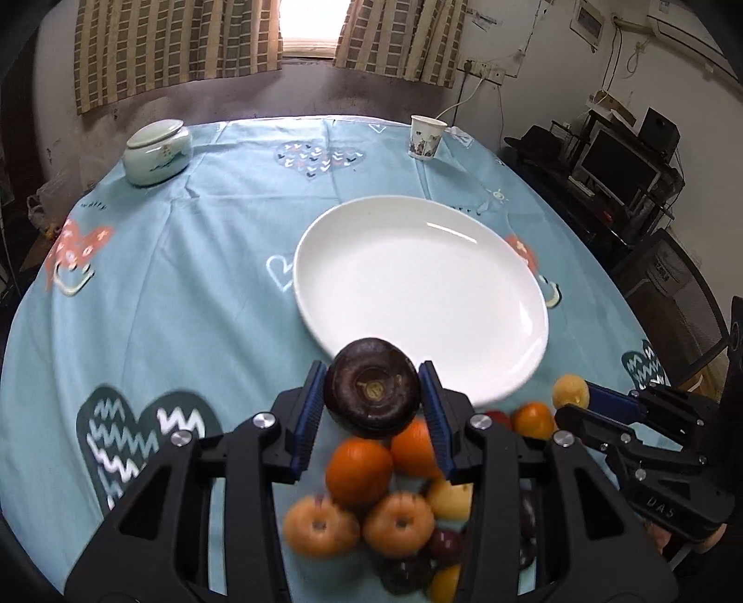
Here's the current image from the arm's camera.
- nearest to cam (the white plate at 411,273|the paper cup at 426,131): The white plate
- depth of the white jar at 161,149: 31.1 centimeters
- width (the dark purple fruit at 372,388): 4.0 centimeters
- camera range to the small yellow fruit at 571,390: 13.6 centimeters
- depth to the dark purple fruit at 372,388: 11.0 centimeters
